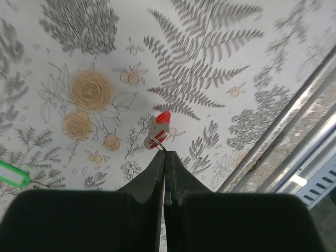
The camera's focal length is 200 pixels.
Depth reading at pixel 124,130, in cm? Format: JSON Answer: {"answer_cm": 21.1}
How far away does pixel 76,230 sit from the point where this was shot, in cm? Format: JSON Answer: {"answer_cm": 3.0}
In three-dimensional space, how far apart are pixel 124,130 and the green-tagged key near 13,174, in cm? Format: JSON Answer: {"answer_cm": 13.4}
